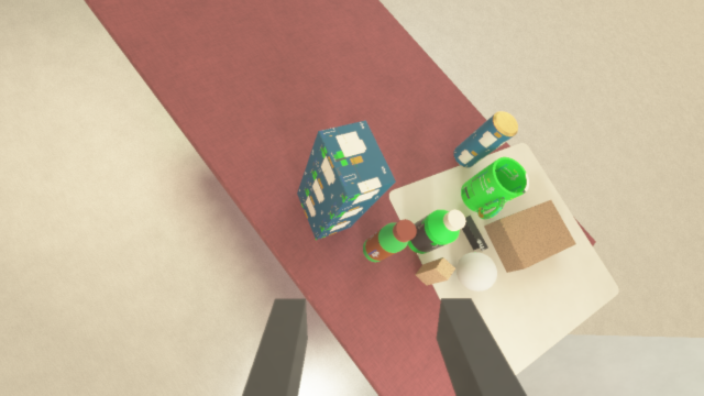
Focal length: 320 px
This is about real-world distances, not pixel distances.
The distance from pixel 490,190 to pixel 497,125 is 11 cm.
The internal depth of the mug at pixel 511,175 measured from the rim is 10 cm.
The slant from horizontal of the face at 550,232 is 0 deg.
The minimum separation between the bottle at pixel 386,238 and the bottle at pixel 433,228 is 4 cm.
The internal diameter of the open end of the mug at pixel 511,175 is 7 cm.
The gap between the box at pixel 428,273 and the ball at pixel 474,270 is 3 cm.
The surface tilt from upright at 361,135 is 90 deg.
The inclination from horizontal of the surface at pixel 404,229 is 1 deg.
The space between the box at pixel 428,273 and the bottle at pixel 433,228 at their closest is 2 cm.
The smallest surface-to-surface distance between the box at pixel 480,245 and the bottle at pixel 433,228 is 7 cm.
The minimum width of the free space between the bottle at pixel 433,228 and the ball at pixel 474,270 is 4 cm.
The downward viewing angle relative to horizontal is 63 deg.
